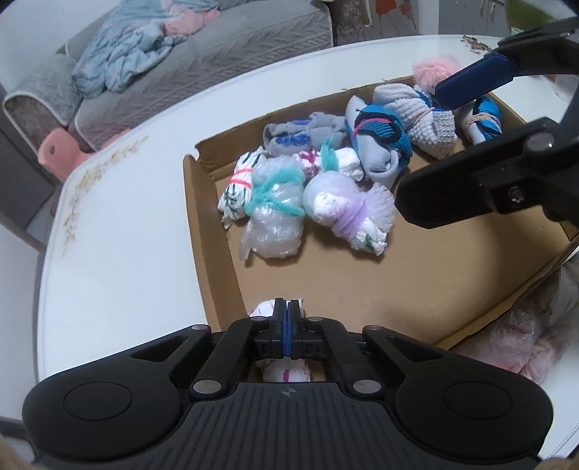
When the point at (275, 336) and the point at (442, 406) are compared by camera distance, the farther is the point at (275, 336).
The Euclidean distance from the white table located at (119, 246) to the shallow cardboard tray located at (214, 231) measures 14.4 cm.
Depth-wise, of the point at (214, 377) and the shallow cardboard tray located at (214, 231), the nearer is the point at (214, 377).
Between the white table located at (119, 246) and the point at (322, 62), the one closer to the camera is the white table located at (119, 246).
